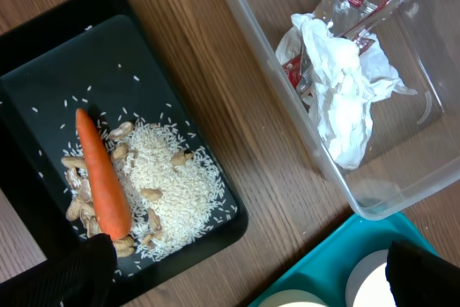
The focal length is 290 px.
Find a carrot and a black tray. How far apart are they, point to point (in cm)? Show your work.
Carrot: at (101, 180), depth ≈ 27.9 cm
Black tray: at (22, 86), depth ≈ 29.0 cm
Difference in the image plane ≈ 12.9 cm
Depth difference = 29.0 − 27.9 = 1.1 cm
Distance = √(difference in the image plane² + depth difference²) = √(12.9² + 1.1²) = 12.9 cm
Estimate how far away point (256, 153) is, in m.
0.31
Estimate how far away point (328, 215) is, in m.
0.33
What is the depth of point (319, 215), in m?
0.33
